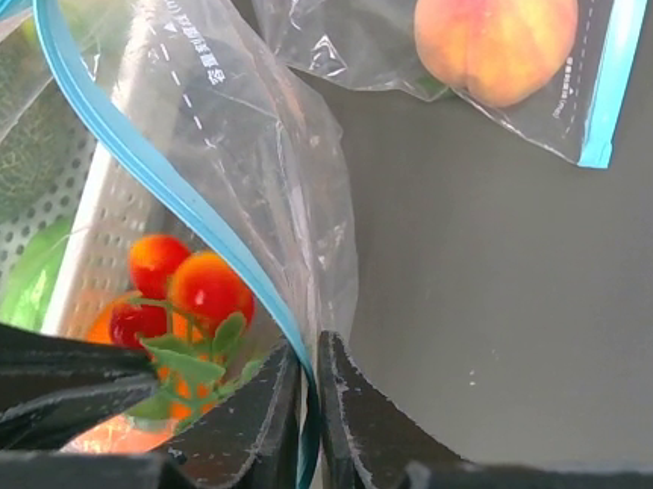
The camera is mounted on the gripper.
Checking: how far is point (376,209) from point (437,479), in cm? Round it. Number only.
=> 29
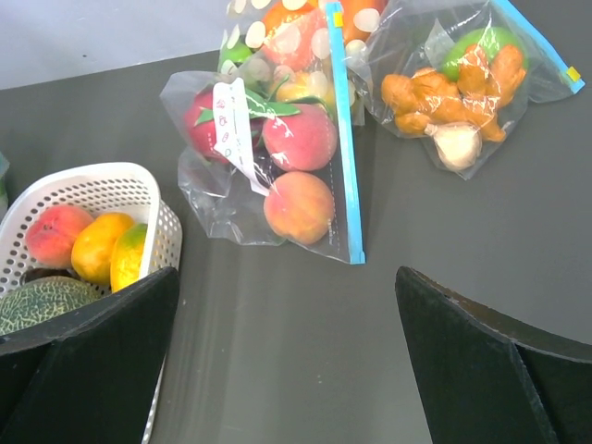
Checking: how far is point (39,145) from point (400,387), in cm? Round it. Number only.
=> 69
